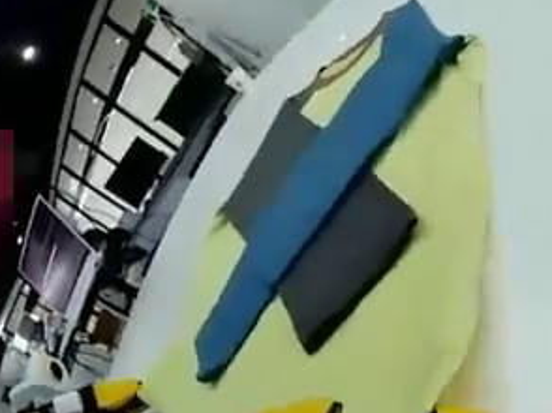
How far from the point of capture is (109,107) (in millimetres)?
4628

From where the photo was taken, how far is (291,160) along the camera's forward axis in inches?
15.42

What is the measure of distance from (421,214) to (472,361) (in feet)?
0.265

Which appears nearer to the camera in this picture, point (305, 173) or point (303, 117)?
point (305, 173)

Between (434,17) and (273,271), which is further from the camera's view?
(434,17)

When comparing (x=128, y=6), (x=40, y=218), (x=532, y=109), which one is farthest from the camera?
(x=128, y=6)

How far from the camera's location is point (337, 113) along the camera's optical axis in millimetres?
353

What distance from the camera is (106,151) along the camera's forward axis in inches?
205.18

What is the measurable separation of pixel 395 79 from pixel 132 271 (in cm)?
359.4

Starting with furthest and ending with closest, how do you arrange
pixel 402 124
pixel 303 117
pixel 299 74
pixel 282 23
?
pixel 282 23, pixel 299 74, pixel 303 117, pixel 402 124

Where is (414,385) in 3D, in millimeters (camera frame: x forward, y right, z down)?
(127, 47, 65)

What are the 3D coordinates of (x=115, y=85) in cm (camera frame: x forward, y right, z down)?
(435.8, -198.3, -142.5)

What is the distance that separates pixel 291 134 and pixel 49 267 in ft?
3.134

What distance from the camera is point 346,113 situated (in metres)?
0.333

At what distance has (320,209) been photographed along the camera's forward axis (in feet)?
0.870

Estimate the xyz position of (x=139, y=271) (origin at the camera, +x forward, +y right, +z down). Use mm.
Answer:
(3475, -1269, 567)

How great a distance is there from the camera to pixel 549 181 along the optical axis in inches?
5.00

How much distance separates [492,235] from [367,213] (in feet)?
0.294

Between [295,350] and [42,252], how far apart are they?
1090 millimetres

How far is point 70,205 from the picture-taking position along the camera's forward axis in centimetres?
618.1

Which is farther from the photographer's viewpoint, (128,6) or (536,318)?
(128,6)

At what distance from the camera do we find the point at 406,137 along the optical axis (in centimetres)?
23.3

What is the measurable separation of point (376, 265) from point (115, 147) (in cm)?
549.8
